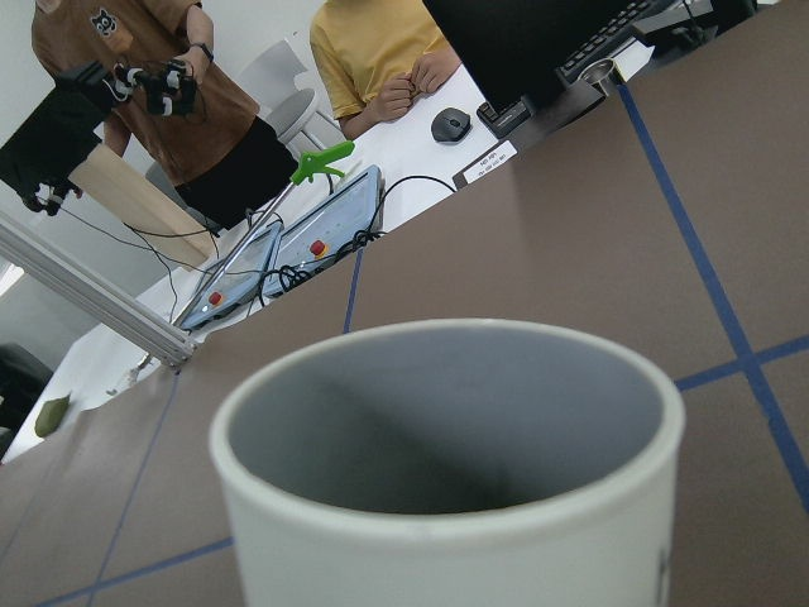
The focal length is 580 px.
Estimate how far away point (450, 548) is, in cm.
7.9
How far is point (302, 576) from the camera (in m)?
0.089
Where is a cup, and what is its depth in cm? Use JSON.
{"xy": [464, 462], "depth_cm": 15.5}
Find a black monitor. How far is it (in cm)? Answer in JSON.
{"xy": [512, 43], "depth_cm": 71.0}
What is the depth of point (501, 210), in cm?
67.8
